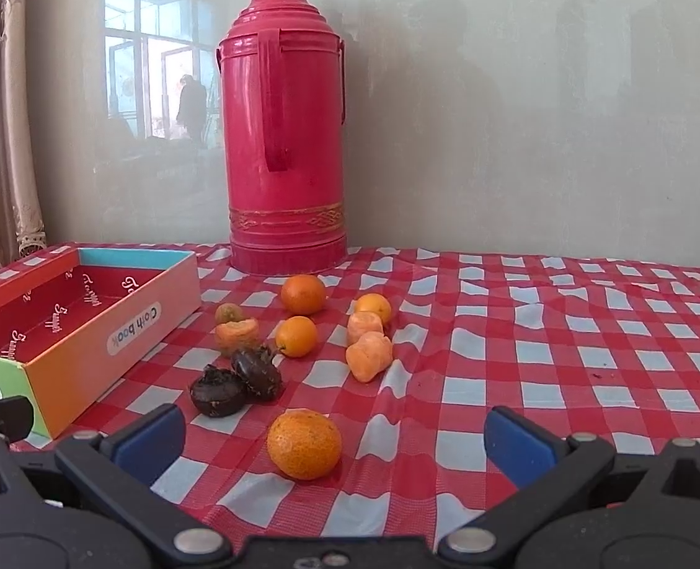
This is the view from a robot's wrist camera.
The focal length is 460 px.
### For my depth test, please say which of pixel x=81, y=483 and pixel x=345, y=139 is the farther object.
pixel x=345, y=139

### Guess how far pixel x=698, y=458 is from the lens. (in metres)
0.069

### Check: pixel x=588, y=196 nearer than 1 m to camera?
yes

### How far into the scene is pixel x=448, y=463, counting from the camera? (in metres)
0.236

